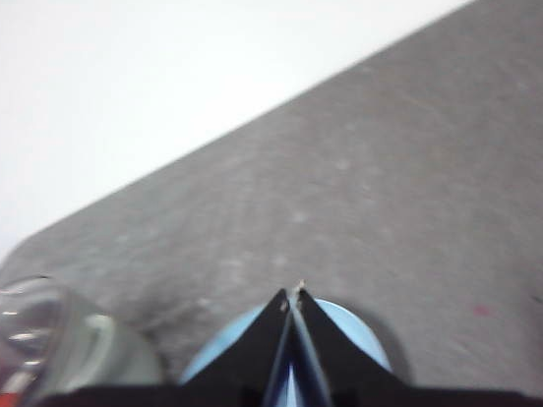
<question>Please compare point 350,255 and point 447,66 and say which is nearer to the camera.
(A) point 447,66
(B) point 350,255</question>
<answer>(B)</answer>
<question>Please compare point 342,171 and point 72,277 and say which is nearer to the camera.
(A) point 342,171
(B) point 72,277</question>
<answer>(A)</answer>
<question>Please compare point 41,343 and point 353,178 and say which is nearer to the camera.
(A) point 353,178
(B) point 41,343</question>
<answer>(B)</answer>
